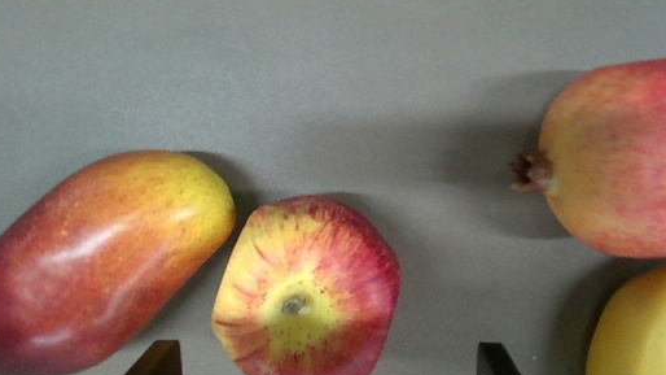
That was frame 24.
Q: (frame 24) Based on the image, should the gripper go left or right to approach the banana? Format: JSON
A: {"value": "right"}
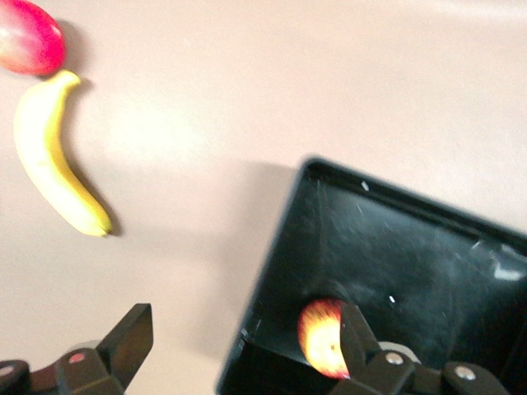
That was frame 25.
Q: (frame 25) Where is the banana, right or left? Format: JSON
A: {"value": "left"}
